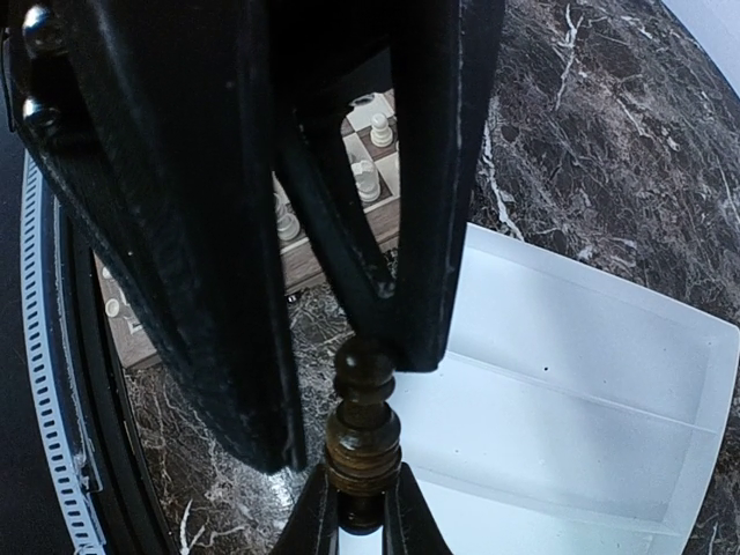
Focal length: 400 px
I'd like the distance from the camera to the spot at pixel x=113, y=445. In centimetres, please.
26.8 cm
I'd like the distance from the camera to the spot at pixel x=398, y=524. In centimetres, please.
6.5 cm
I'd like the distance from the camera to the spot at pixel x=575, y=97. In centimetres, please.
29.7 cm
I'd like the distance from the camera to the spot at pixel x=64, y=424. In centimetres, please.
27.3 cm
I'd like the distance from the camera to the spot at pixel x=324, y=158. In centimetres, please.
8.6 cm
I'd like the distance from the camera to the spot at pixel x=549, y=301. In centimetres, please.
26.0 cm
